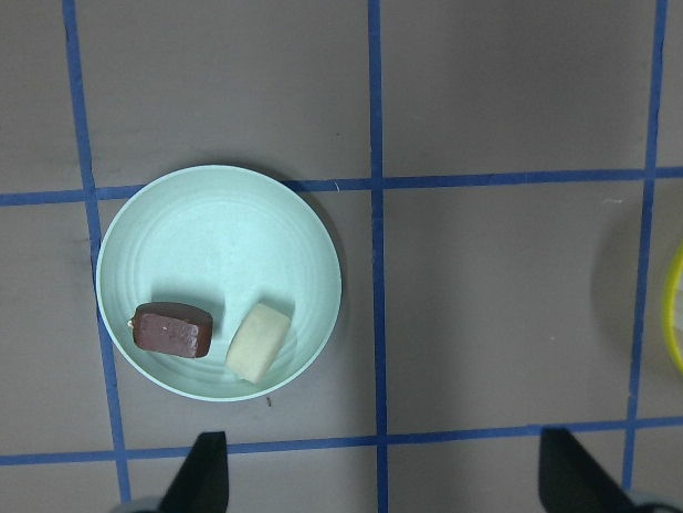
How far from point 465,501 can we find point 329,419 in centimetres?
16.0

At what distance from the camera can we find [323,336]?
0.437 meters

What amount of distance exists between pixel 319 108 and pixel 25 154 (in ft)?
0.808

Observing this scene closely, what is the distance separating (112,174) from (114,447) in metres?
0.249

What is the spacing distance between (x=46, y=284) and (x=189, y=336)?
0.469ft

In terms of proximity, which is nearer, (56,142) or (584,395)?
(56,142)

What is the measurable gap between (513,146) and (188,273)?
0.302 metres

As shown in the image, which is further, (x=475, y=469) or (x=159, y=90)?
(x=475, y=469)

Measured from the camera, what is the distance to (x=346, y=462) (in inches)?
19.12

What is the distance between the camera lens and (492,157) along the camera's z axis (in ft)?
1.448

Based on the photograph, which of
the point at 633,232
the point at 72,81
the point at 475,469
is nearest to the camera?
the point at 72,81

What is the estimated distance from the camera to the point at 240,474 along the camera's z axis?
18.99 inches

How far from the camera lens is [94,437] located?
468 millimetres

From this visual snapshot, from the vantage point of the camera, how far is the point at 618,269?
46.5 centimetres

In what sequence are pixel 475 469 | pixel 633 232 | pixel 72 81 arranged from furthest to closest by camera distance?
pixel 475 469
pixel 633 232
pixel 72 81

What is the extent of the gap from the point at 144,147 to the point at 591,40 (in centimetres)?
38.6

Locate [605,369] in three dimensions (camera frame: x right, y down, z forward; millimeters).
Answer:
(249, 107, 482)

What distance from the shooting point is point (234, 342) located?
0.419 m

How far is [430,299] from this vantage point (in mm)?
461

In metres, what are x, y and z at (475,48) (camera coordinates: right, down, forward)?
(0.112, -0.174, 0.425)

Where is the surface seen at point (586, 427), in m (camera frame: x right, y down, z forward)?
(0.236, 0.165, 0.491)

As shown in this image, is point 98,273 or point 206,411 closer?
point 98,273

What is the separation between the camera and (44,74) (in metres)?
0.412
